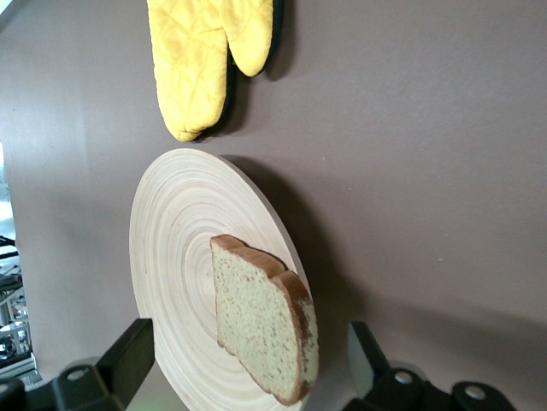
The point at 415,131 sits 0.211m from the camera.
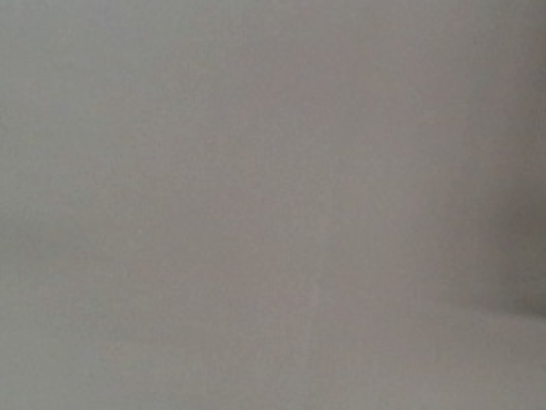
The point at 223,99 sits 0.569m from the camera.
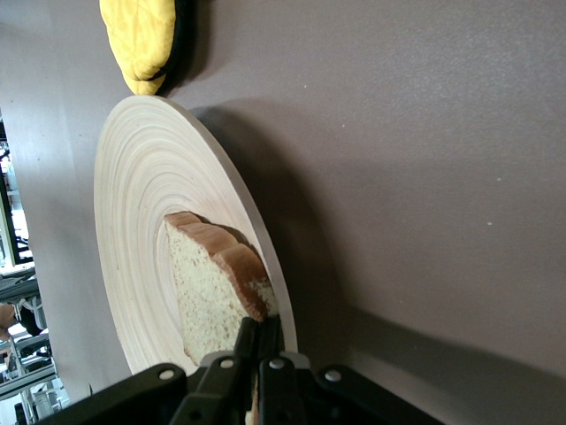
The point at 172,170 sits 0.252m from the camera.
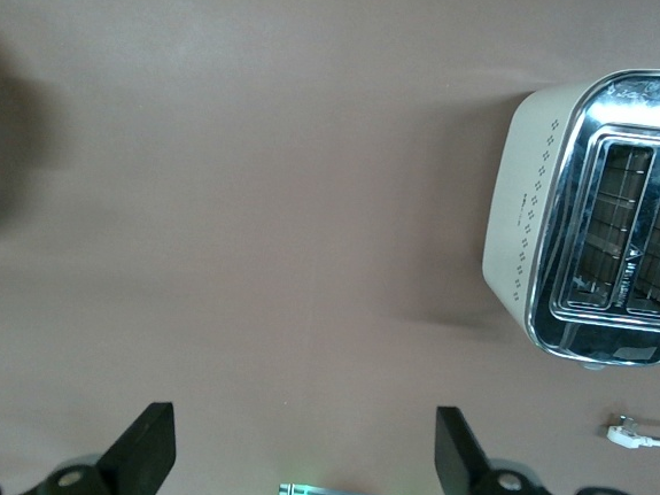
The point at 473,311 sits 0.579m from the camera.
